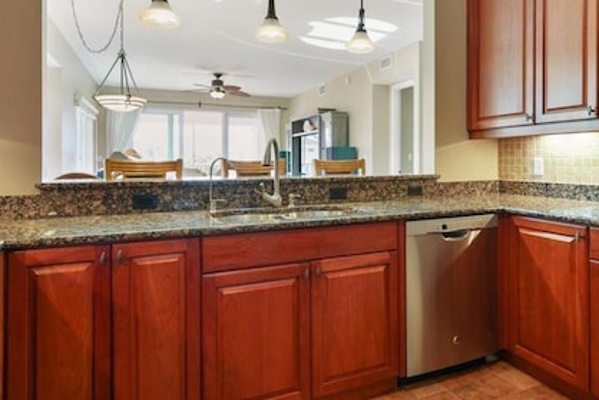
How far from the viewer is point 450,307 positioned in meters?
2.18

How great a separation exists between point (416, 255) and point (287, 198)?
31.0 inches

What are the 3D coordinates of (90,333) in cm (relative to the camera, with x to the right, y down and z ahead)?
(-72, 46, 161)

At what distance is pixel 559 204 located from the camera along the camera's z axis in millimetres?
2282

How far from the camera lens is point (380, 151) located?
620 centimetres

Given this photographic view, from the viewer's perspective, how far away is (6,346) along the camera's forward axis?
1527 millimetres

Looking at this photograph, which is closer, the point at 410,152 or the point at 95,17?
the point at 95,17

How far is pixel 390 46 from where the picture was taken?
5399 mm

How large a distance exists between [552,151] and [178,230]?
7.32 ft

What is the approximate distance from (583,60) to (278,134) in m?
7.71

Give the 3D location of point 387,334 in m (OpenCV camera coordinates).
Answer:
(0.43, 0.64, 2.07)

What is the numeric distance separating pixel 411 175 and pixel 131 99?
3.50 meters

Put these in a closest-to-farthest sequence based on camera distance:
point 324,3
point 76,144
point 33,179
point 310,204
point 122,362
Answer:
point 122,362 → point 33,179 → point 310,204 → point 324,3 → point 76,144

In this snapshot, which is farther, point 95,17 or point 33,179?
point 95,17

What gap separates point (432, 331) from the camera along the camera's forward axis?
2.16 m

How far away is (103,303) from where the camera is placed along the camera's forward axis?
5.29 feet

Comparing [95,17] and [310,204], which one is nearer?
[310,204]

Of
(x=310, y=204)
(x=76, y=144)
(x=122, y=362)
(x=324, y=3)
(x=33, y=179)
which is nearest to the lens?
(x=122, y=362)

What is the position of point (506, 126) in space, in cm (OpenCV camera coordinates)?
(125, -44, 248)

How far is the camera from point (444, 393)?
211cm

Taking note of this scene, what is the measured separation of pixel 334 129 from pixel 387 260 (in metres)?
4.99

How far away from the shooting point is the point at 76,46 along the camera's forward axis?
558 cm

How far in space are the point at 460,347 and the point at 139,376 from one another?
1.54 meters
